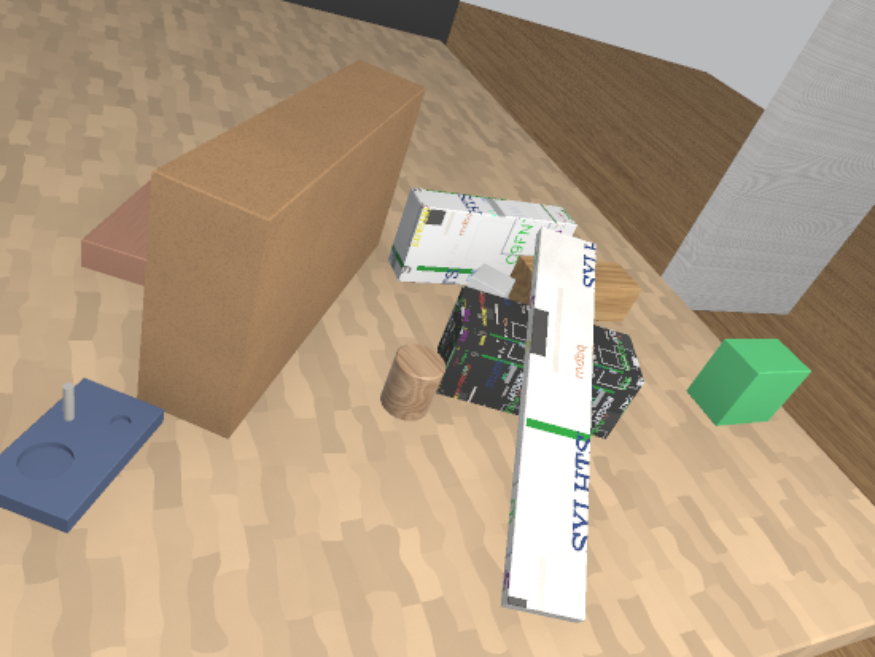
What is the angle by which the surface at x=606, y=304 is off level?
90 deg

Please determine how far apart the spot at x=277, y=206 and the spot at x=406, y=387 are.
14cm

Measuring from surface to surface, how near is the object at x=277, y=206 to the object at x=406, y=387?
6cm

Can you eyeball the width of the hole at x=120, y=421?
1cm

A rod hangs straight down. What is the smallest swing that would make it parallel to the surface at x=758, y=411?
0 deg

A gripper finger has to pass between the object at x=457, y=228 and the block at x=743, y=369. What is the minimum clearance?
14cm

